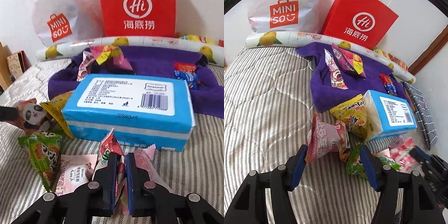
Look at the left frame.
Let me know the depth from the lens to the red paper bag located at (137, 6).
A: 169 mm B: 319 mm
B
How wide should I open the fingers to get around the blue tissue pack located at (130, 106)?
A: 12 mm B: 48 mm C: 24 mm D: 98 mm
D
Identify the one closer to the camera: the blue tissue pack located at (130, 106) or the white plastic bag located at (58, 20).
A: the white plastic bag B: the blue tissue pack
B
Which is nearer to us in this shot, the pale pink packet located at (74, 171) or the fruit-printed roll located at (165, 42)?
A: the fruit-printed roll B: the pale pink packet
B
